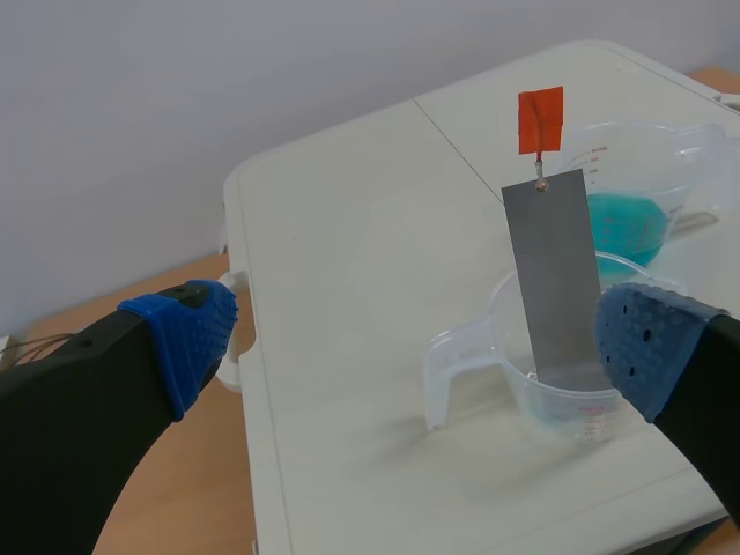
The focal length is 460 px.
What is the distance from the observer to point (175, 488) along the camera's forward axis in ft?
1.788

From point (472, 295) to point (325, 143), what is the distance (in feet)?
1.011

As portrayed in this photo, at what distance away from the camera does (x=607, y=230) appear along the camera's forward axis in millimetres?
349

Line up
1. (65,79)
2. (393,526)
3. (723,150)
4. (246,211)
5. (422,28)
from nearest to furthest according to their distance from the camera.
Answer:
(393,526)
(723,150)
(246,211)
(65,79)
(422,28)

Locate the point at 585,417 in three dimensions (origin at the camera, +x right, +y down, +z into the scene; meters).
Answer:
(0.121, 0.075, 0.258)

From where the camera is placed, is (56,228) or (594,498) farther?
(56,228)

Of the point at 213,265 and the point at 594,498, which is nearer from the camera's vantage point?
the point at 594,498

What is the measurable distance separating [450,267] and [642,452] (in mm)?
193

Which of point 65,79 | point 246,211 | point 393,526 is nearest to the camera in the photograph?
point 393,526

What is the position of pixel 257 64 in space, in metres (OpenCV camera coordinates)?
(-0.169, -0.323, 0.656)

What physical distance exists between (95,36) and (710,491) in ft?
2.512

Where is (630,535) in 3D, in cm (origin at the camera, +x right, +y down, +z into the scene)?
(13.7, 13.3, 23.9)

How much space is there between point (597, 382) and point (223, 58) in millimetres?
629

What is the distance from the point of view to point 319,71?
0.690m

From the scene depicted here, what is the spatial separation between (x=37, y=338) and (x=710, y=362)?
0.955 metres

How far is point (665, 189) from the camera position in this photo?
0.344 metres

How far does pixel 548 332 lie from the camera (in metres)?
0.274

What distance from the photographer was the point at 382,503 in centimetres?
27.4

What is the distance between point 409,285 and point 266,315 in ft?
0.415

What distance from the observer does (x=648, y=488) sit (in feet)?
0.820

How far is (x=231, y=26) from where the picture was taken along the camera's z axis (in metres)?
0.615

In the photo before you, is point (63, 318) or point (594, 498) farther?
point (63, 318)

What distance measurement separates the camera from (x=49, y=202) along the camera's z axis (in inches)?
27.23
